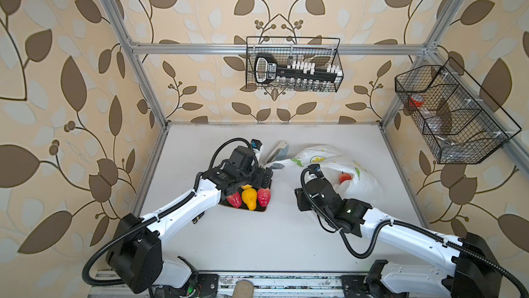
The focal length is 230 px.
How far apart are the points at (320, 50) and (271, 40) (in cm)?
20.2
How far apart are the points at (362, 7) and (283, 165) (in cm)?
63.8
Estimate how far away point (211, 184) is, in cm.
56.9
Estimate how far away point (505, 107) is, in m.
0.645
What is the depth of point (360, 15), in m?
0.855
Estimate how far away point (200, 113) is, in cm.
122.2
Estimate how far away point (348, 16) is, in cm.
85.9
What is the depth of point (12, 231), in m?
0.520
